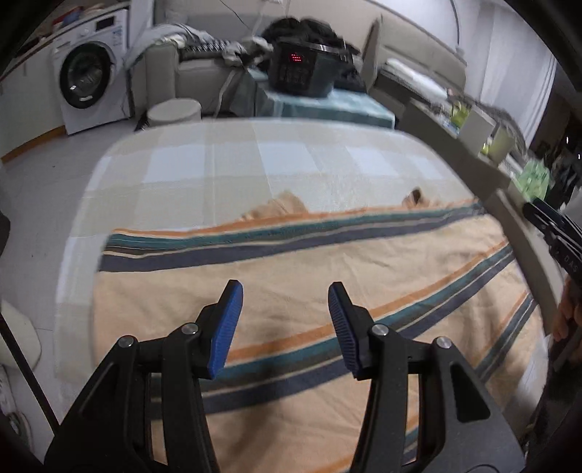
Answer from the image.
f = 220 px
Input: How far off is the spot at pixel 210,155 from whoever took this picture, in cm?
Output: 28.2cm
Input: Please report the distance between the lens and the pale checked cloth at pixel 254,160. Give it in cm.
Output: 29.1cm
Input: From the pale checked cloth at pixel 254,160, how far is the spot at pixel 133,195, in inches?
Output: 6.5in
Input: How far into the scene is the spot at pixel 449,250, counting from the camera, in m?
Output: 0.236m
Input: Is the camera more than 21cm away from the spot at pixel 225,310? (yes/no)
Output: no
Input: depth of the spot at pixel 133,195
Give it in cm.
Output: 21.7cm
